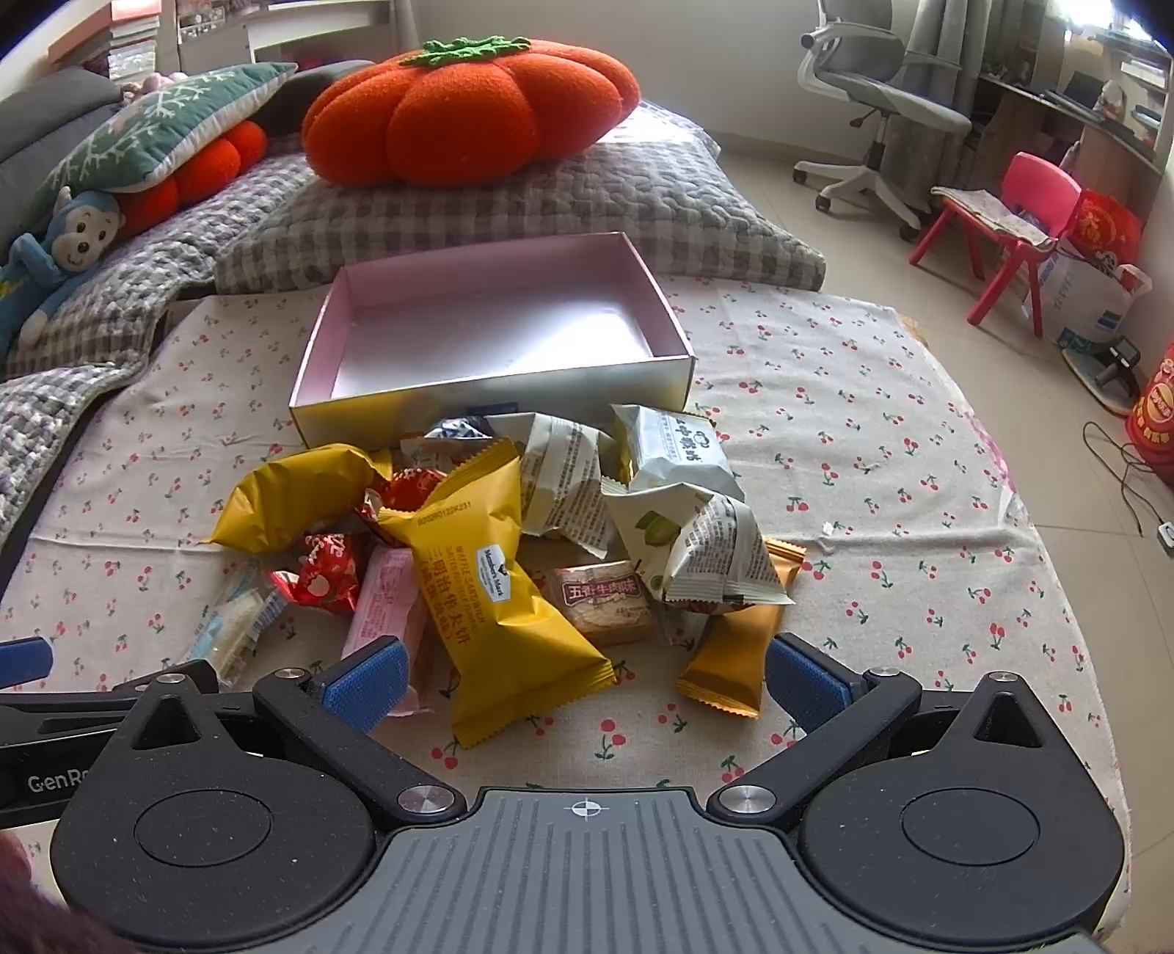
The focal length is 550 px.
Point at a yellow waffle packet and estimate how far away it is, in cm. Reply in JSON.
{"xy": [492, 580], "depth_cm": 20.9}
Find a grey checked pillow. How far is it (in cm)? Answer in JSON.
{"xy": [529, 199], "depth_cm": 45.7}
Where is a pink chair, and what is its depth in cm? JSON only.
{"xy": [1013, 213], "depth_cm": 104.6}
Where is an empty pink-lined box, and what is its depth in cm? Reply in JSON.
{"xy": [492, 323], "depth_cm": 41.6}
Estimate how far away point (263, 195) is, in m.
0.559
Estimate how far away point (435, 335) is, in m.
0.408
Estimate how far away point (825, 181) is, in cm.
161.0
